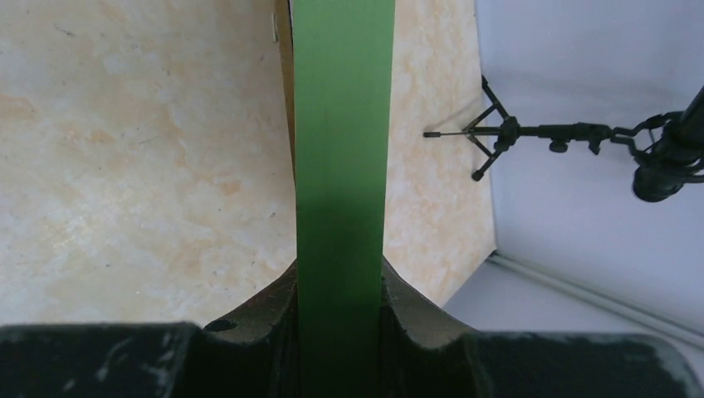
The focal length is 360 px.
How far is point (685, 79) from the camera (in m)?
0.411
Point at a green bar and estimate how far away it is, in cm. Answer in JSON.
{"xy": [343, 28], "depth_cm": 7.2}
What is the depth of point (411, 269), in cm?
58.2
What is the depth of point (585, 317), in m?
0.646
